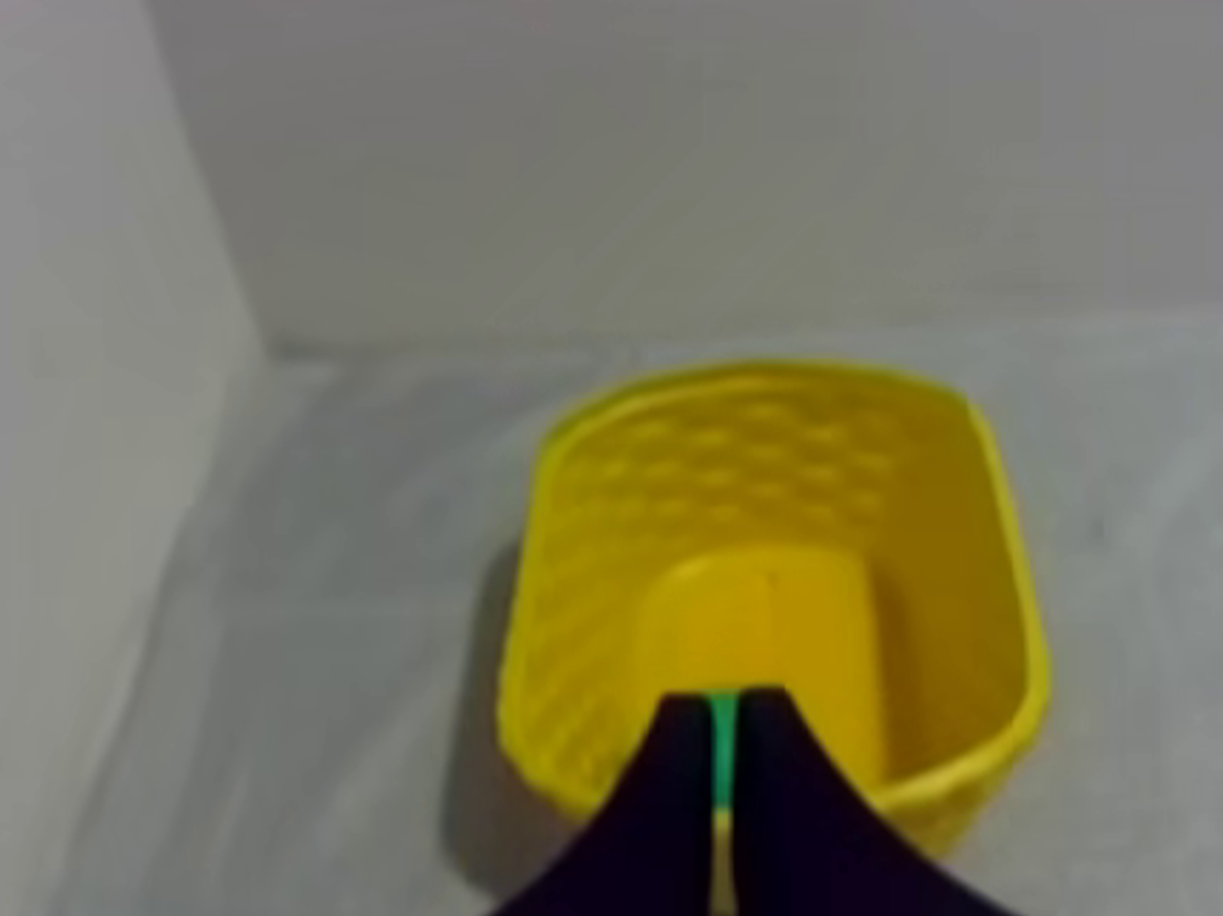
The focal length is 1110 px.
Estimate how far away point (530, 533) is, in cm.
44.3
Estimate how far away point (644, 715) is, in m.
0.50
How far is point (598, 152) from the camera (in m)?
0.64
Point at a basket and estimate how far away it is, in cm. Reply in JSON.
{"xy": [769, 541], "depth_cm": 56.1}
